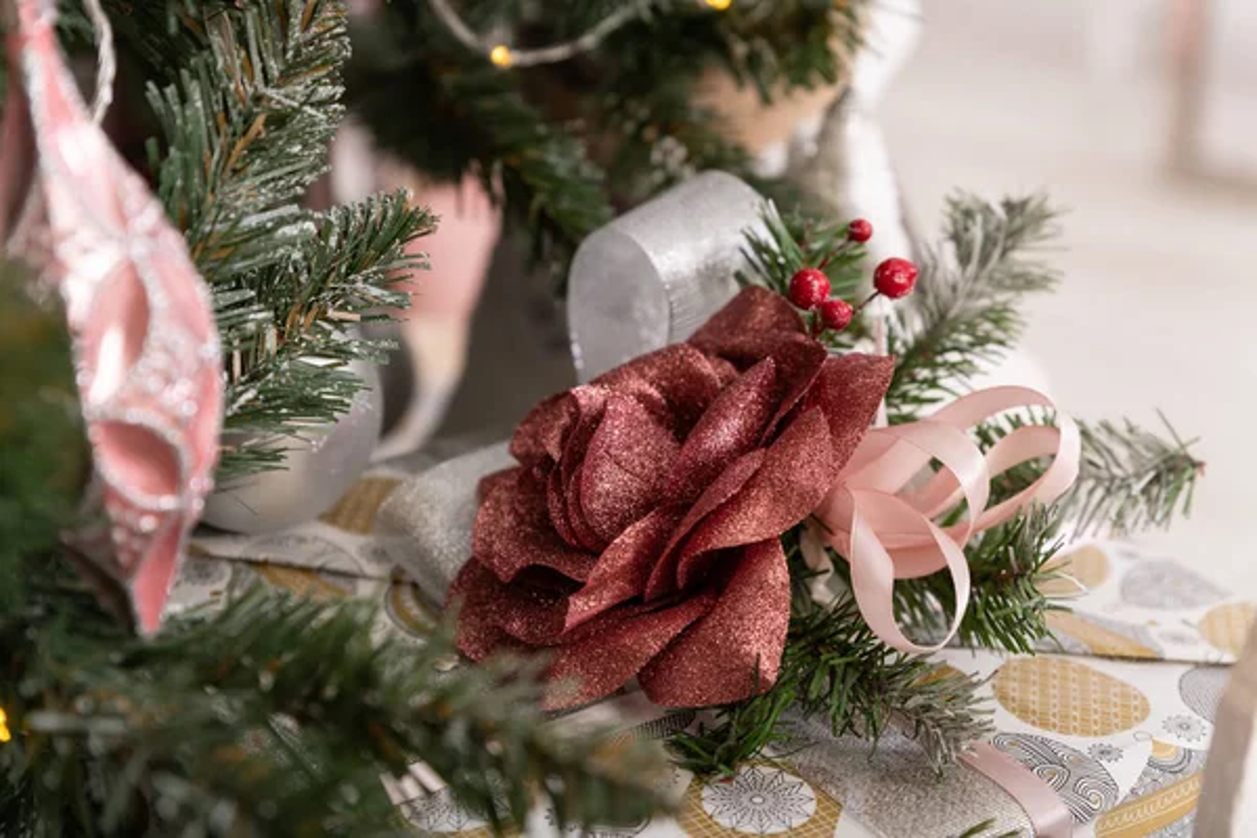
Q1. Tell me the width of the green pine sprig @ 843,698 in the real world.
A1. That'd be about 4.6 cm.

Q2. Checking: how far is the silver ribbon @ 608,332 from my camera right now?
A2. I'd say 67.4 cm.

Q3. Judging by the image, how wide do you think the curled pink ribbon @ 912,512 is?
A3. It's about 7.3 cm across.

